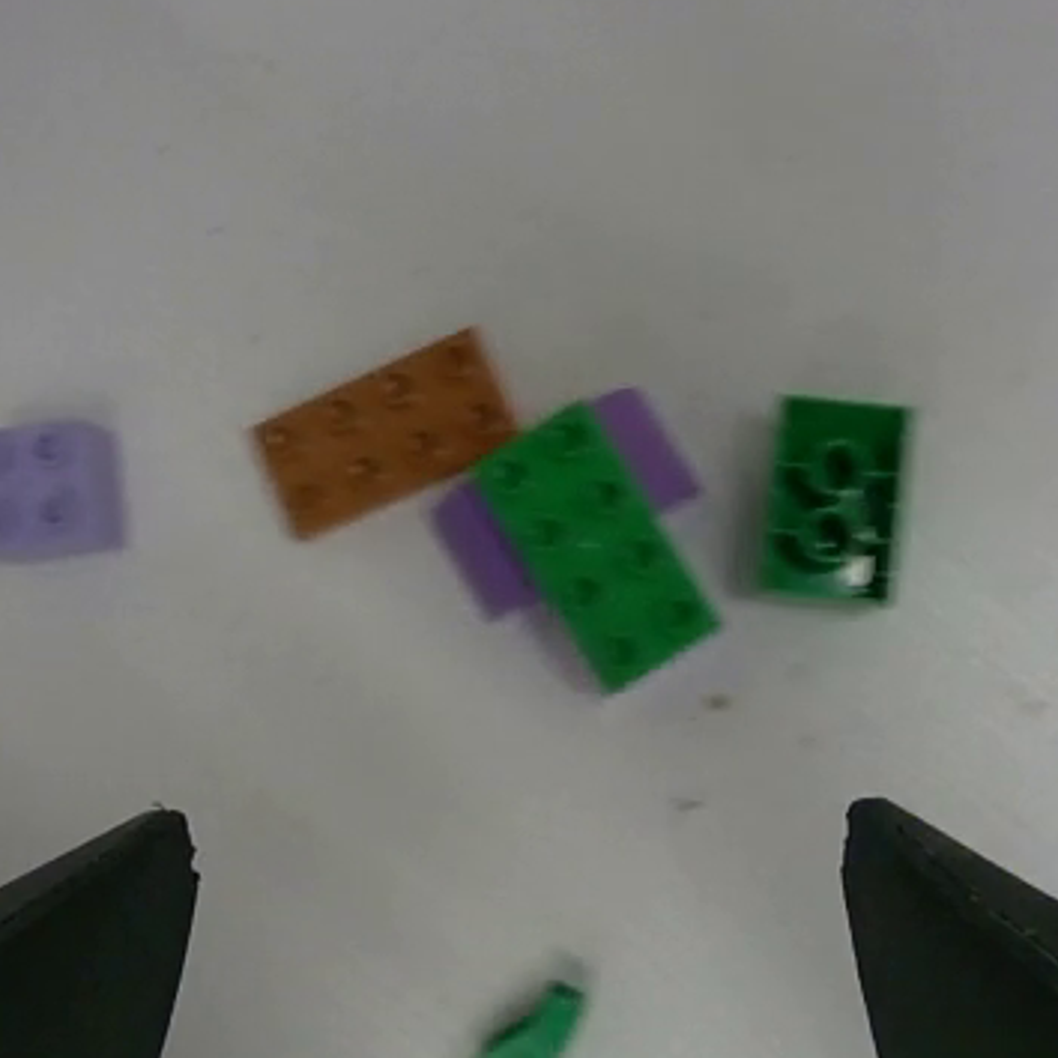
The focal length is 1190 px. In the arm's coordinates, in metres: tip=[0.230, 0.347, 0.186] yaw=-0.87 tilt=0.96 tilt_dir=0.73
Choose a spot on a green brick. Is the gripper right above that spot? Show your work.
Green brick: at (563, 497)
Spot straight below the gripper: (568, 805)
Error right in the image ≈ 0.000 m
Error up in the image ≈ 0.072 m
Image right, in the arm's axes = (cos(yaw), sin(yaw)) = (cos(-0.87), sin(-0.87)) = (0.645, -0.764)
Image up, in the arm's axes = (-sin(yaw), cos(yaw)) = (0.764, 0.645)
Move = error right * image right + error up * image up = 0.000 * (0.645, -0.764) + 0.072 * (0.764, 0.645) = (0.055, 0.046) m
Goal = tip + move = (0.230, 0.347) + (0.055, 0.046) = (0.285, 0.393) m
Distance to move = sqrt(0.055^2 + 0.046^2) = 0.072 m
Lined up (within 0.02 m)? 0.072 >= 0.02, so no
